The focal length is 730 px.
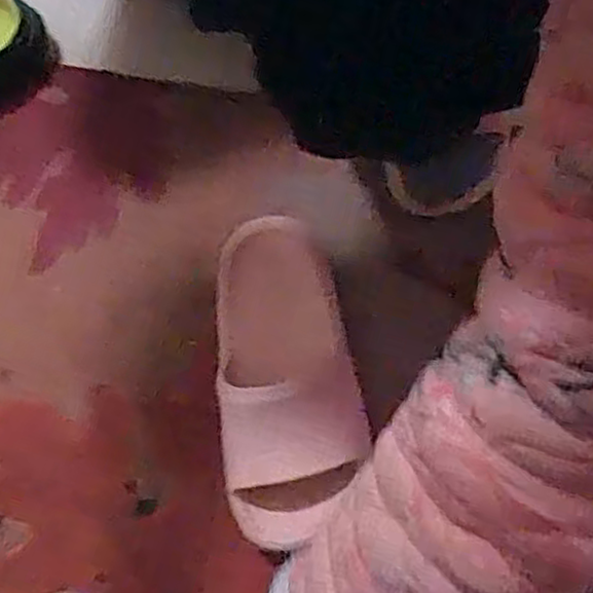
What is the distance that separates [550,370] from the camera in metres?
0.245

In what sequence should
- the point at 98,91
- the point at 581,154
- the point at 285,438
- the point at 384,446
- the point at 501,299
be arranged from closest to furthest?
1. the point at 581,154
2. the point at 501,299
3. the point at 384,446
4. the point at 285,438
5. the point at 98,91

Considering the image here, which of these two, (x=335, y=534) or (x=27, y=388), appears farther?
(x=27, y=388)

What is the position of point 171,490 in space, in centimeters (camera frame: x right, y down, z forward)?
(-9.7, 15.0, 57.0)

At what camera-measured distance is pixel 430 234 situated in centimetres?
62.4

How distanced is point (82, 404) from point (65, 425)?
2.1 centimetres

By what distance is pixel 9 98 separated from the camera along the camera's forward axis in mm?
686

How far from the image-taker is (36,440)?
0.591 metres

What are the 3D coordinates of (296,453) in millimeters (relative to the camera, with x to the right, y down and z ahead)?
(0, 110, 512)

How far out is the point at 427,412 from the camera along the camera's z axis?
299mm

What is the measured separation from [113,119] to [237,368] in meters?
0.271

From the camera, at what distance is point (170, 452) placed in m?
0.583

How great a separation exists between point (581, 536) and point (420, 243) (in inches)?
15.05

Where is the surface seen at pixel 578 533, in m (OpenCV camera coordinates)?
(0.101, 0.085, 0.262)

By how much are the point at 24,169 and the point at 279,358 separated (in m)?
0.306

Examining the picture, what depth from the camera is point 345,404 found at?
53.5cm

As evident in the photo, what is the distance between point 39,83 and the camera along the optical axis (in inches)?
26.87

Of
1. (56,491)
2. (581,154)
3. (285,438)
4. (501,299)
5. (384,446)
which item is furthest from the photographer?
(56,491)

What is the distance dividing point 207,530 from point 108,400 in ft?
0.437

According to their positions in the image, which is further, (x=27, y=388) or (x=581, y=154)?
(x=27, y=388)

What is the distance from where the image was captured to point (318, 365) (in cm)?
54.9

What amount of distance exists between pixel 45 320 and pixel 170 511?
0.194 metres

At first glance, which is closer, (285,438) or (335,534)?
(335,534)
